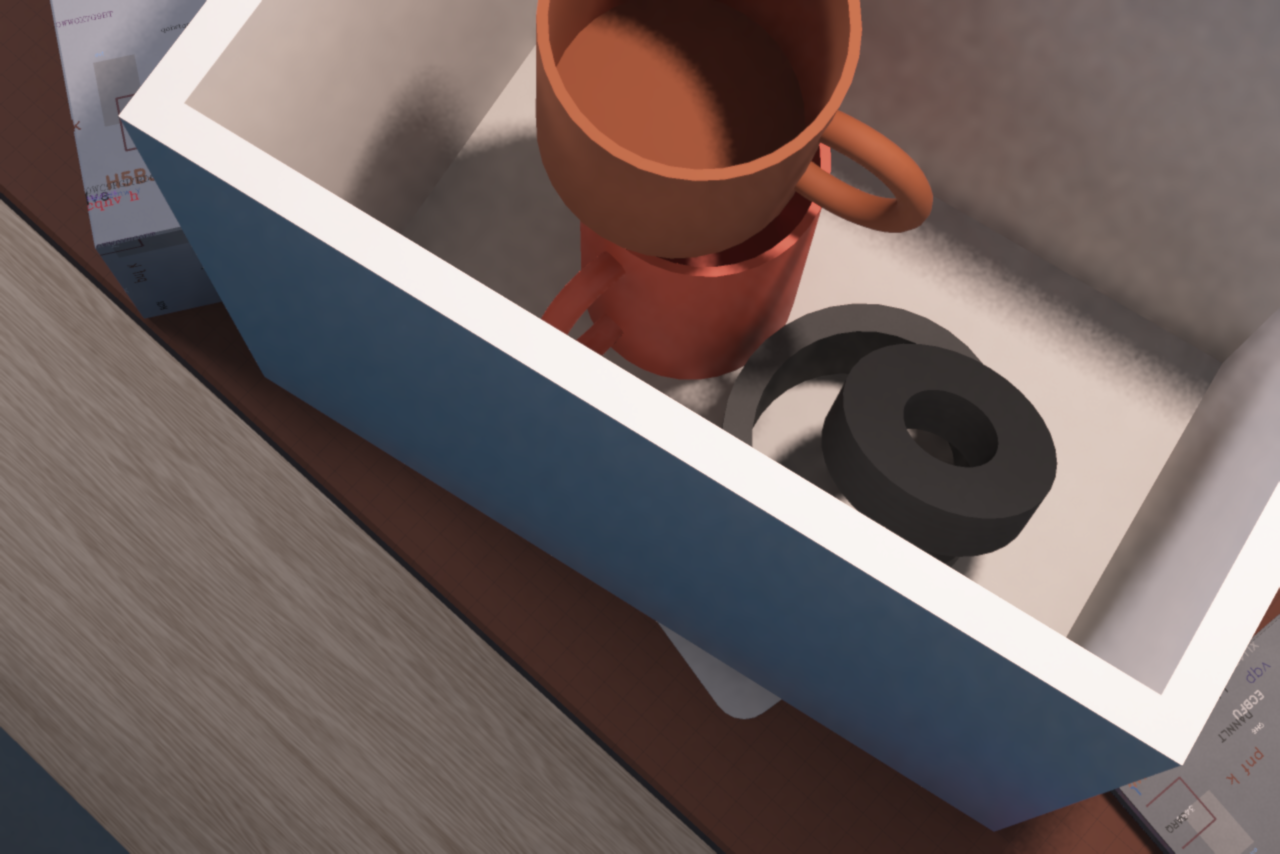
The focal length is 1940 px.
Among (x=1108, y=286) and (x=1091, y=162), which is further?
(x=1108, y=286)

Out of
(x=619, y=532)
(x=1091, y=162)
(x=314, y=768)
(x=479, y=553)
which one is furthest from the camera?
(x=314, y=768)

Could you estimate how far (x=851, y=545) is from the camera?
0.458 m

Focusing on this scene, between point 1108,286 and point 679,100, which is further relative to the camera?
point 1108,286

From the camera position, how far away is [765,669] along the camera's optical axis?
2.089 ft

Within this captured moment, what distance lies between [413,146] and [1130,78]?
0.789ft

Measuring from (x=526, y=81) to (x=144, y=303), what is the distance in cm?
16.2

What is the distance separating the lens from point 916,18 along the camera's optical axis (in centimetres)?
61.4

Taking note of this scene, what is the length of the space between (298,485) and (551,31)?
3.351ft

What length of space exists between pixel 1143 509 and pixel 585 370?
282mm

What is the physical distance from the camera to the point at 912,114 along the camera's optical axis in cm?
67.1

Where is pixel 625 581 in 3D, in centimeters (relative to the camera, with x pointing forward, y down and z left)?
(64.2, 5.1, 0.5)

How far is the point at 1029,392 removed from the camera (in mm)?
696

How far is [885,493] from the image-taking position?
1.923 feet

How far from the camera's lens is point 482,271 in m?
0.704

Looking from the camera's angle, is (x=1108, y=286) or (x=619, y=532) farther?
(x=1108, y=286)

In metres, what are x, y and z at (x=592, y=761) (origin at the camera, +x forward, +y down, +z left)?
(1.473, 0.254, 0.036)

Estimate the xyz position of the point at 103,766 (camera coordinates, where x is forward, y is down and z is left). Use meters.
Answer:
(1.464, 0.256, 0.404)

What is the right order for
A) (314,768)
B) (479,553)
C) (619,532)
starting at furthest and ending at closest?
(314,768), (479,553), (619,532)

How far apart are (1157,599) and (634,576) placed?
0.560 feet

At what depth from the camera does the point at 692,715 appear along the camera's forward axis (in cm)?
66.6

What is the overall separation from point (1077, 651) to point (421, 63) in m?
0.298

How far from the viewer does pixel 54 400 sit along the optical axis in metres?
1.540
